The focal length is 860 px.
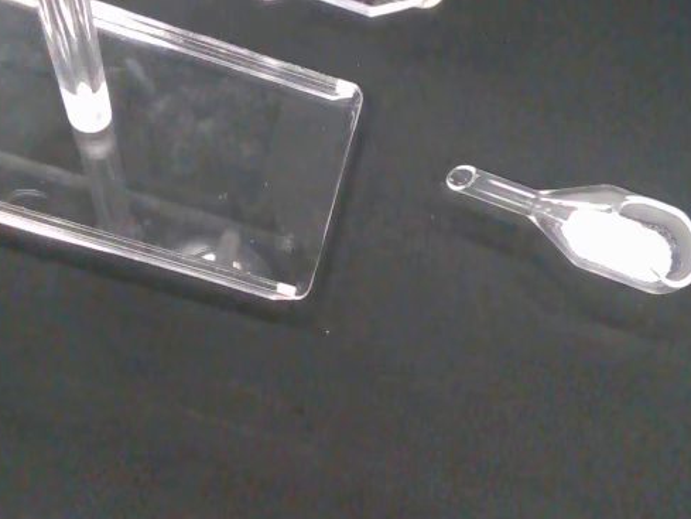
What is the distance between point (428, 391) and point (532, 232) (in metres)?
0.080

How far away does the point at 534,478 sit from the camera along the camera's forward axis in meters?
0.324

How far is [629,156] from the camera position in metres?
0.373

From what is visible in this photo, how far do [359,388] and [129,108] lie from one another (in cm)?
14.1

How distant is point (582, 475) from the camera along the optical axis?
328mm

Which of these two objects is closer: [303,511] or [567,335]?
[303,511]

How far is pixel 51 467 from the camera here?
11.65 inches

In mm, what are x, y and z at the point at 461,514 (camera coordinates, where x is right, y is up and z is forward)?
(42, -92, 316)

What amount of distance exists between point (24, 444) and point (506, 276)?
18.9 cm

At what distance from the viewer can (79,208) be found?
1.058 feet

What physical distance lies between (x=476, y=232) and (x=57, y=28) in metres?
0.175

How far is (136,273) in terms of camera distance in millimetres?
320

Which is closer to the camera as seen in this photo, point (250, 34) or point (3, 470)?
point (3, 470)

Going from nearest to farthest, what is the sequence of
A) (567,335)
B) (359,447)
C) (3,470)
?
(3,470) < (359,447) < (567,335)

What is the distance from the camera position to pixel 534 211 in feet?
1.154

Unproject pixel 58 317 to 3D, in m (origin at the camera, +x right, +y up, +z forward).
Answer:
(-0.103, -0.021, 0.311)

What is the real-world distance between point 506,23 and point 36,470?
0.864ft

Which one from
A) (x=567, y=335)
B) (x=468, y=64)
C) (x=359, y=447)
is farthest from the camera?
(x=468, y=64)

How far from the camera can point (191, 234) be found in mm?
327

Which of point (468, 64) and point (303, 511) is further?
point (468, 64)

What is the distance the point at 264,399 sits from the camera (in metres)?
0.315

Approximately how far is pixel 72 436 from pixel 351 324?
0.350 feet

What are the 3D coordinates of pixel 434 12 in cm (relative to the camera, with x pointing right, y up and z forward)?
(3.9, 10.8, 37.7)
